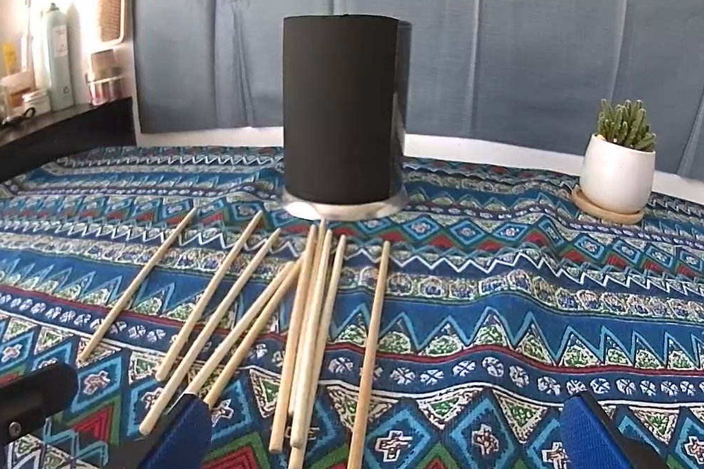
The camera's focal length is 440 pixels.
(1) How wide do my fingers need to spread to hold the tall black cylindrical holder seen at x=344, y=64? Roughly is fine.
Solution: 10 cm
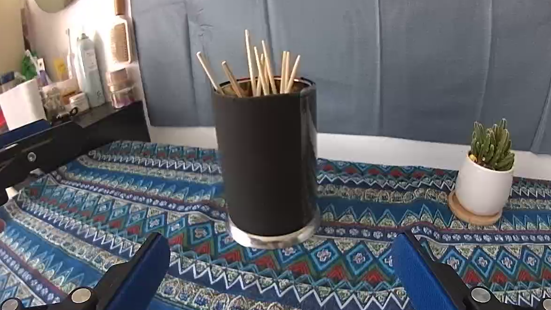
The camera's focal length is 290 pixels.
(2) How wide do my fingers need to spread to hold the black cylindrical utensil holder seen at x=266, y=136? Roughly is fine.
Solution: 10 cm
